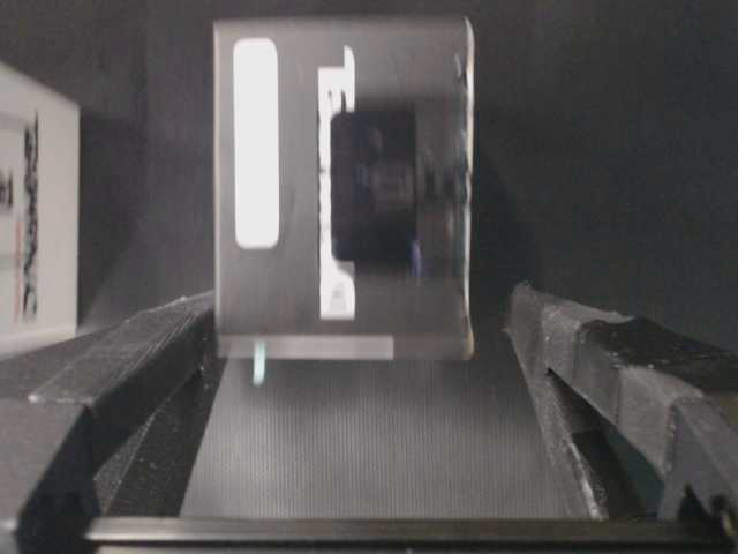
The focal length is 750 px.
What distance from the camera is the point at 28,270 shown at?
0.550 feet

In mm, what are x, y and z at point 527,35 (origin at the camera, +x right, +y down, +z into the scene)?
(41, -64, 190)

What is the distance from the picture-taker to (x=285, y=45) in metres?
0.135

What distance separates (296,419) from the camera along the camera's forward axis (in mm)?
192

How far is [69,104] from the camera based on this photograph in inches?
7.39

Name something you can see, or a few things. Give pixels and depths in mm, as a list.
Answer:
- box (341,192): 135 mm

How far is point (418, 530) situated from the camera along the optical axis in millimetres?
77

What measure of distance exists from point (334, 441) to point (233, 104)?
0.093 meters

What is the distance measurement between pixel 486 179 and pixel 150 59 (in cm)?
9.3

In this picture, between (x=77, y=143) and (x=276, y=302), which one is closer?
(x=276, y=302)

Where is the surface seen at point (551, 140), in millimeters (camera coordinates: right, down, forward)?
(47, -37, 190)

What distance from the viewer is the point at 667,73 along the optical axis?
0.620ft

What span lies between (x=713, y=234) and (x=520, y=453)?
7.3 cm

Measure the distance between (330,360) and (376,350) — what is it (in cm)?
5.9

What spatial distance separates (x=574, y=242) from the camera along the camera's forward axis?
0.621ft

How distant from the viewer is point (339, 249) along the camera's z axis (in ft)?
0.443

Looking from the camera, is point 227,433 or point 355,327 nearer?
point 355,327
